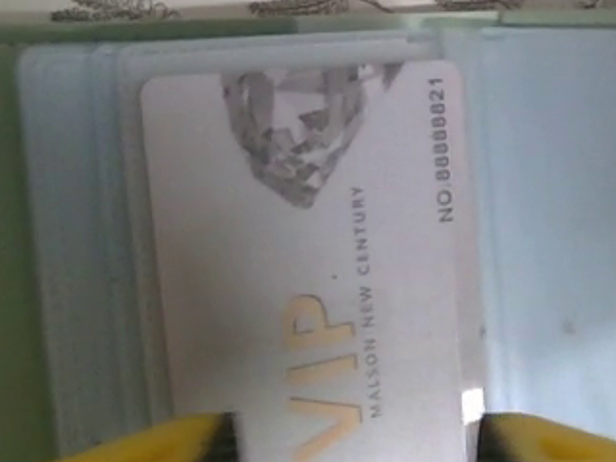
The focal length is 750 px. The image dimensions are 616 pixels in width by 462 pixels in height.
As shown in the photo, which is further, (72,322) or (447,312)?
(447,312)

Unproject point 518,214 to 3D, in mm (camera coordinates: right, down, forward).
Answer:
(41, -3, 143)

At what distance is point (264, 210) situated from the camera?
0.117m

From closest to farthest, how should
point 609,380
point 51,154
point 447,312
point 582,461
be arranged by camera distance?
1. point 582,461
2. point 51,154
3. point 447,312
4. point 609,380

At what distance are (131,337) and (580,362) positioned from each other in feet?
0.299

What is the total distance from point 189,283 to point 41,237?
23 millimetres

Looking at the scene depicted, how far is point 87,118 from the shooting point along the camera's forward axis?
0.114 meters

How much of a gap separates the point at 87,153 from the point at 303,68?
36 millimetres

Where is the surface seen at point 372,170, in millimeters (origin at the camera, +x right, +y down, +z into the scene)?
(11, -10, 126)

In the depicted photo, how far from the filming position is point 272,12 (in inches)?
4.98

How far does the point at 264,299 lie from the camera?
0.390 ft

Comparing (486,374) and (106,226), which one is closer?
(106,226)

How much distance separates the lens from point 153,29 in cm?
11.8

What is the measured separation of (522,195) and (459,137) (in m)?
0.019

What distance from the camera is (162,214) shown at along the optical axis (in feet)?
0.363

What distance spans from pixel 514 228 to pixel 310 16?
0.182ft

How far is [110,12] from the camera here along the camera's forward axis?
115 millimetres

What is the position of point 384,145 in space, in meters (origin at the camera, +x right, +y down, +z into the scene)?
(0.013, -0.015, 0.127)

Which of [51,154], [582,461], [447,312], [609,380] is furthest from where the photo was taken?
[609,380]

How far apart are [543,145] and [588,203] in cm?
1.7

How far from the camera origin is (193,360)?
0.378 ft

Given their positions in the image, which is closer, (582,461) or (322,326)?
(582,461)

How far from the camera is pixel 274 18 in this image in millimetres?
127
